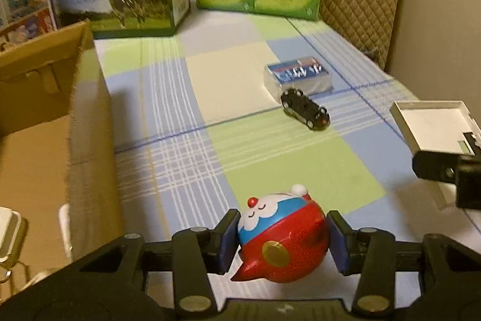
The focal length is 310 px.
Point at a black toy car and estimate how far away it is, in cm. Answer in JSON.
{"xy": [297, 105], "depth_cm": 37.8}
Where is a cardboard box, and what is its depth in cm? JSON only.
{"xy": [39, 131], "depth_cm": 33.1}
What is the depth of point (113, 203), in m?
0.244
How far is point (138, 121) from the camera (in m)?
0.366
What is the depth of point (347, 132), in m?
0.380
